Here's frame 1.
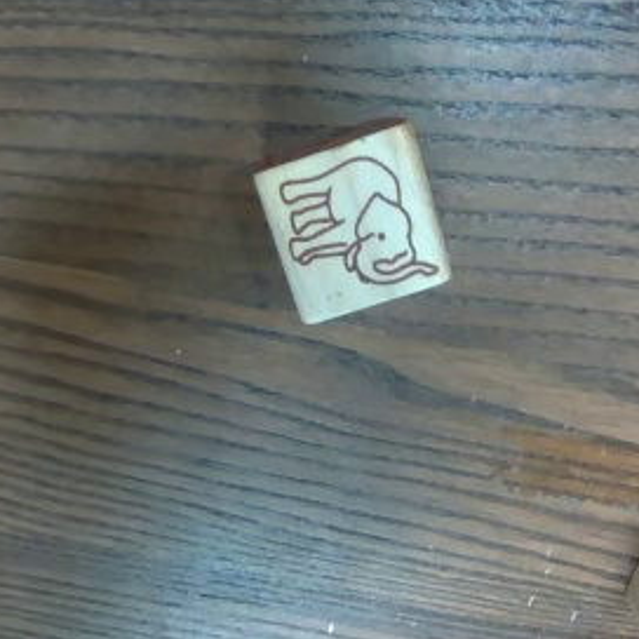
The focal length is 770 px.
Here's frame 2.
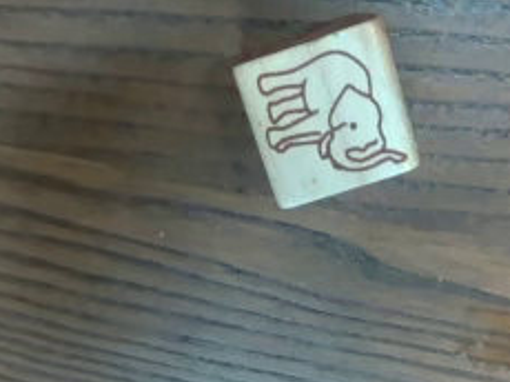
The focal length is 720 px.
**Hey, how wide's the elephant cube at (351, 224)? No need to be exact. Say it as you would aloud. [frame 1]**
Three centimetres

